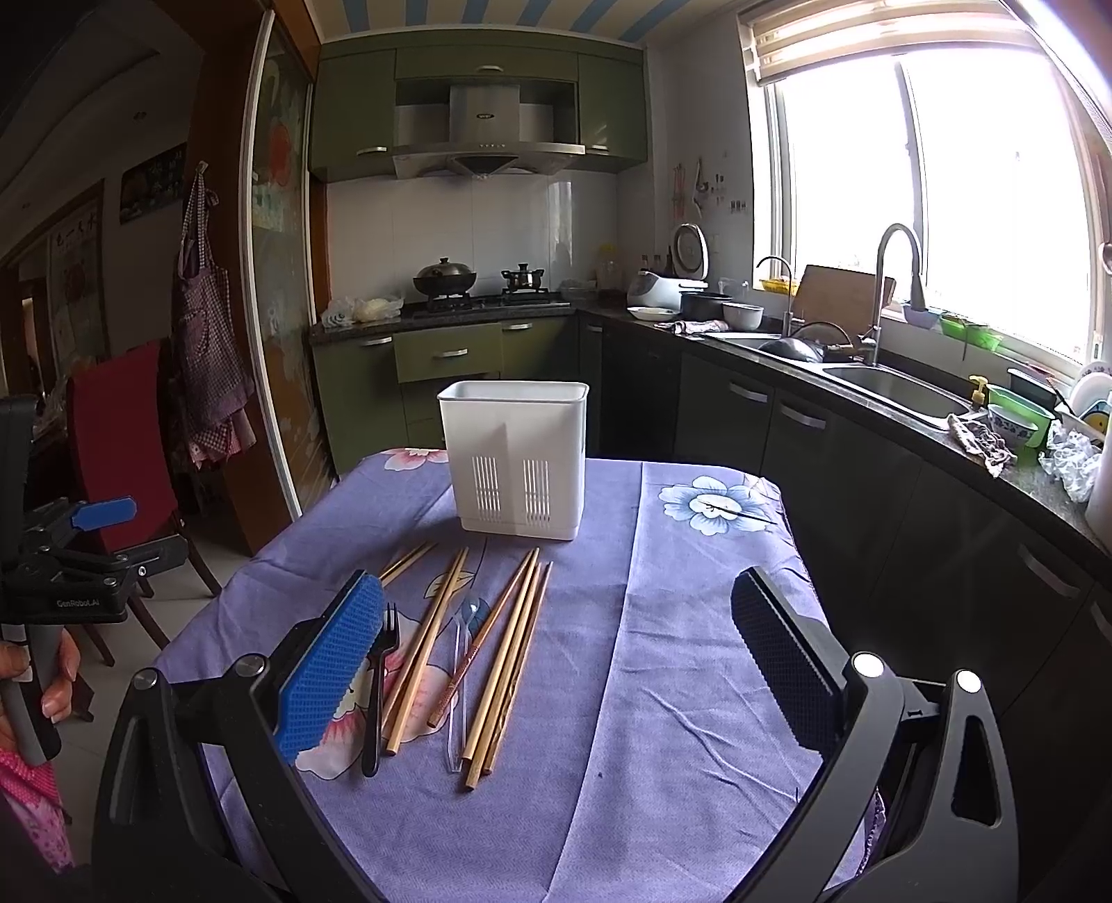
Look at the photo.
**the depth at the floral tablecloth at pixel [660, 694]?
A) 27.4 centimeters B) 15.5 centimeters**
A

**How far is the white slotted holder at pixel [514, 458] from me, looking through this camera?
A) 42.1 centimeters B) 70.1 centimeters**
A

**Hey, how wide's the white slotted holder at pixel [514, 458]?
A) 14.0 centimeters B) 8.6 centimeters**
A

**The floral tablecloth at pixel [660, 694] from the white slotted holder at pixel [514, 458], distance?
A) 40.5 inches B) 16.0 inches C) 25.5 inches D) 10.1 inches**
D

